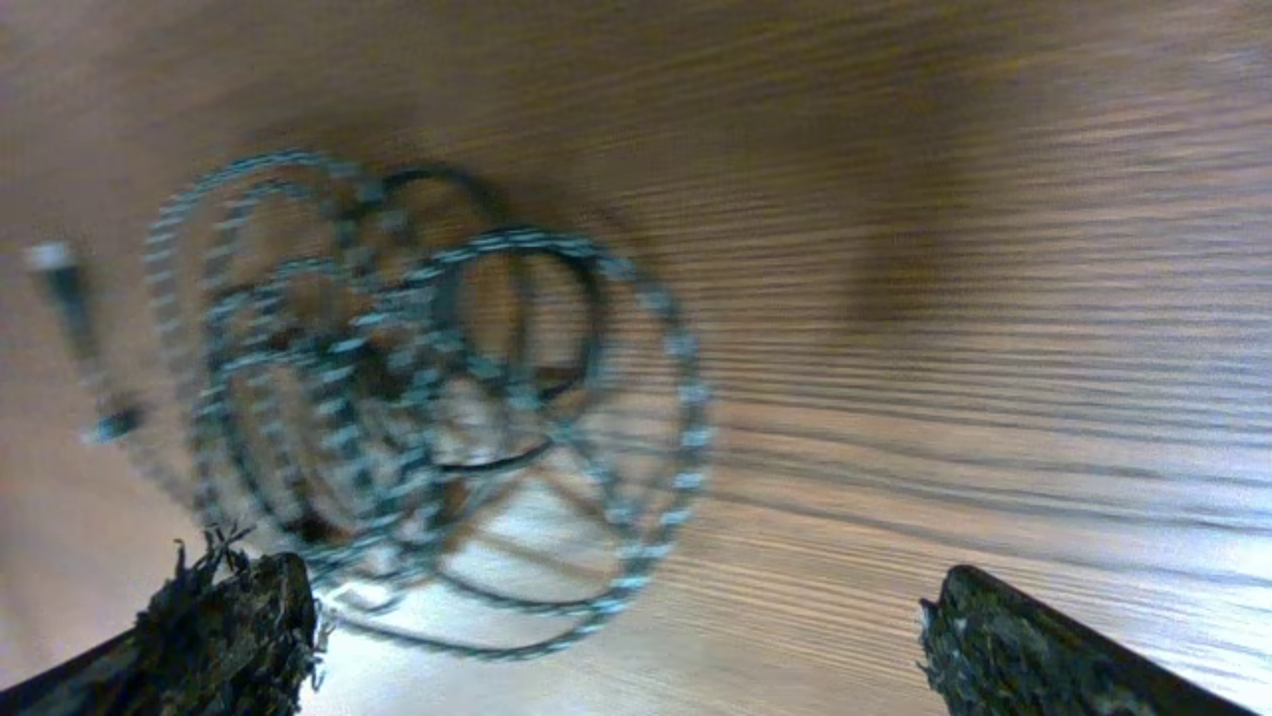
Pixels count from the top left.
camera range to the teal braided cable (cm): 24.3
